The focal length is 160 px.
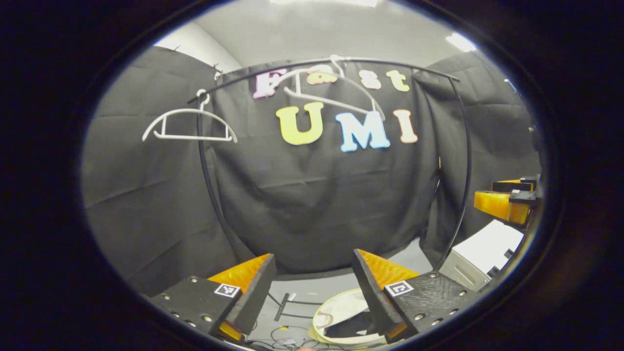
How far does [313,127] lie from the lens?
974 millimetres

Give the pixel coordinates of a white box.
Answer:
(482, 256)

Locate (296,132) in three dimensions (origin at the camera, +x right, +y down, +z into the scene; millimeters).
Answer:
(-101, -330, 983)

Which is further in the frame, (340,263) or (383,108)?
(340,263)

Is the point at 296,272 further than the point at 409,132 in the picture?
Yes

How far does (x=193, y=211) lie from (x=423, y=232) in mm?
1914

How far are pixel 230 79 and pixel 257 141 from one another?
2.650ft

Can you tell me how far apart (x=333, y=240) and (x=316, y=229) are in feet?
0.548

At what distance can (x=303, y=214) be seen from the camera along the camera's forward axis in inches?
39.26

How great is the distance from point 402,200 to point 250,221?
3.650 feet

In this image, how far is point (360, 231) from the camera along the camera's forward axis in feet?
3.308

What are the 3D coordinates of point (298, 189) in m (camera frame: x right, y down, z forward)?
(-0.085, 0.092, 0.981)

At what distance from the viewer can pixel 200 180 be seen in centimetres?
80.4

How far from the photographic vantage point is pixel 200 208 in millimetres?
761

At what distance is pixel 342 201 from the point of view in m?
0.969

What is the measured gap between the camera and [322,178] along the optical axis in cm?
96.8

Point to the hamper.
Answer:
[341,312]

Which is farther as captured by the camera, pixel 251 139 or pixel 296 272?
pixel 296 272

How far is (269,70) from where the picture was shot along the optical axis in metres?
0.332
